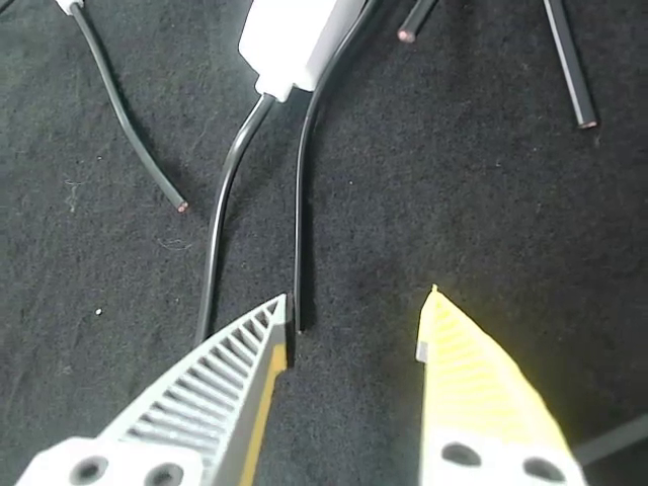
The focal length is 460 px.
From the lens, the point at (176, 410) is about 8.7 centimeters away.
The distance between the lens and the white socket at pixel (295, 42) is 14.3 centimeters.
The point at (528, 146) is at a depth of 13.3 centimeters.
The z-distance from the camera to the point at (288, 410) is 14.7 centimeters.
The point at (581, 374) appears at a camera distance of 12.0 centimeters.
